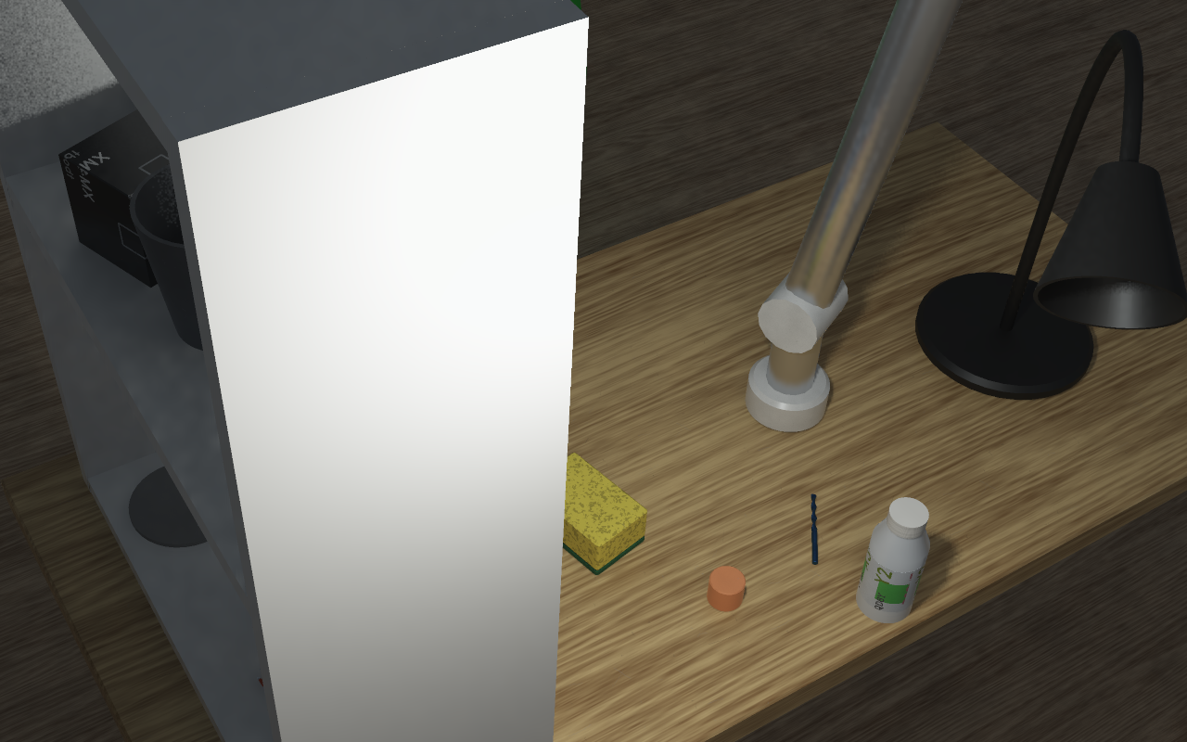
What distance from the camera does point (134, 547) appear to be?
1258 millimetres

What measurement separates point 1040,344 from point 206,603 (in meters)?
0.784

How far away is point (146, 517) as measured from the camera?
127.6 cm

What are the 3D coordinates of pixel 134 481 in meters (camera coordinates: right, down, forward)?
(-0.378, 0.091, 1.307)

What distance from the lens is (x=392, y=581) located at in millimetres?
874

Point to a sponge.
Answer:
(599, 518)

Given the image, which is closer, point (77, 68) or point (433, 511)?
point (433, 511)

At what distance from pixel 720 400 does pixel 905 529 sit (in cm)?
28.2

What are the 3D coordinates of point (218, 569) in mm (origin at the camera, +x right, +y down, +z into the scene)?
(-295, 156, 1247)

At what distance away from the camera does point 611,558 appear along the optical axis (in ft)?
4.202

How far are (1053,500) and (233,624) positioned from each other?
692mm

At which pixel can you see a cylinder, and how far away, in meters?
(726, 588), 1.247 meters

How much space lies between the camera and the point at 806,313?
51.25 inches

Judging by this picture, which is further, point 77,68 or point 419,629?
point 77,68

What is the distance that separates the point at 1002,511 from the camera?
1349 millimetres

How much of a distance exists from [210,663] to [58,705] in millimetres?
1055

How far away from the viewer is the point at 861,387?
144.7 cm

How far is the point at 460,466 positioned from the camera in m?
0.842

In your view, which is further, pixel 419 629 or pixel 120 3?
pixel 419 629
